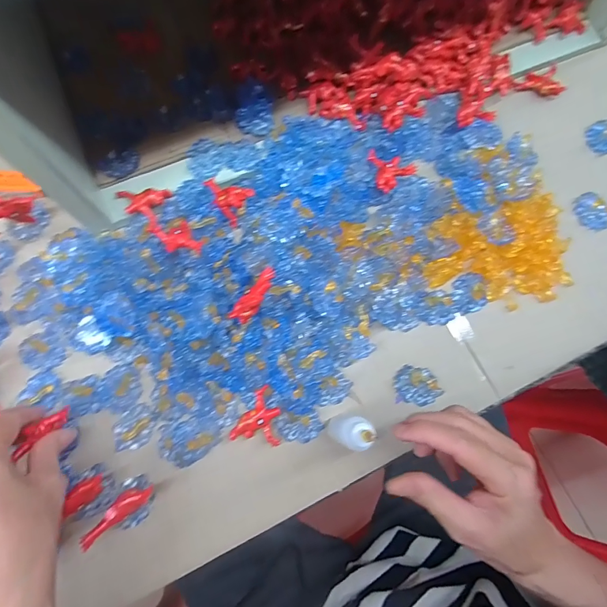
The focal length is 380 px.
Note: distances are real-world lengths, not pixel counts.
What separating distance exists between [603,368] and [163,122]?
656mm

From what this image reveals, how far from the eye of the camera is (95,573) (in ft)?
0.934

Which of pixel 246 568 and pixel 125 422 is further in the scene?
pixel 246 568

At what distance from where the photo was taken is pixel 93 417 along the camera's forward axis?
0.320 meters

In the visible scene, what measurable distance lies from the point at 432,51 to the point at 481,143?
3.98 inches

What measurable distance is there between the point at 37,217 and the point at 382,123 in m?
0.343

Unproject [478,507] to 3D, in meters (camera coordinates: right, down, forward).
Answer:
(0.112, 0.131, 0.245)

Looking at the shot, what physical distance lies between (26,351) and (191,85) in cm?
29.4

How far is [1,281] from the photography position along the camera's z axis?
13.79 inches

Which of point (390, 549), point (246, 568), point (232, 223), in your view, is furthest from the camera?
point (246, 568)

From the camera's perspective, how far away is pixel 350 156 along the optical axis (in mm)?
370

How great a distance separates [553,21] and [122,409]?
22.72 inches

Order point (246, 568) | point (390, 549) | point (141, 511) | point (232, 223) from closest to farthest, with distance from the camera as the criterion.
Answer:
point (141, 511) → point (232, 223) → point (390, 549) → point (246, 568)

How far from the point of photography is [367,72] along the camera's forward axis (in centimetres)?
35.0

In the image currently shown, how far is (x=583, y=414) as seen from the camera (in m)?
0.718

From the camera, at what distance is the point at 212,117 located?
375 millimetres

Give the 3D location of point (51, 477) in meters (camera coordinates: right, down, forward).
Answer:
(-0.157, 0.108, 0.237)

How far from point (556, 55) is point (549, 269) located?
0.255 m

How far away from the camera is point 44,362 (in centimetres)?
33.2

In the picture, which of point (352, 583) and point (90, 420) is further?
point (352, 583)

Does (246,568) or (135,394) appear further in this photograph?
(246,568)

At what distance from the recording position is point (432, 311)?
0.344 m

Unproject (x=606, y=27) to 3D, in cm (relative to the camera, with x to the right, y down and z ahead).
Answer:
(32.6, -29.7, 41.2)
